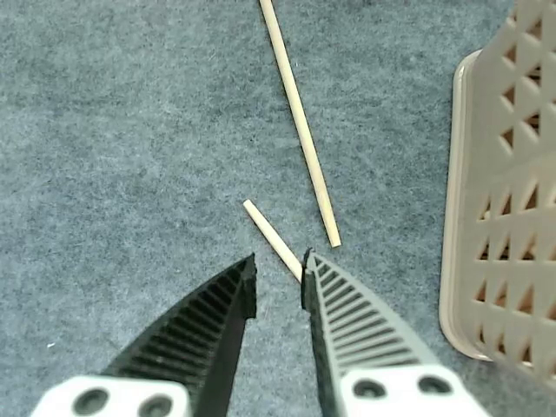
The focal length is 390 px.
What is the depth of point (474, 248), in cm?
15.3
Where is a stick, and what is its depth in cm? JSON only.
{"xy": [309, 152], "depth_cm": 18.7}
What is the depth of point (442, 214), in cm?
18.2
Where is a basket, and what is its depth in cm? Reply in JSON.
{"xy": [499, 252], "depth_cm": 13.4}
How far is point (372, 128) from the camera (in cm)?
19.0
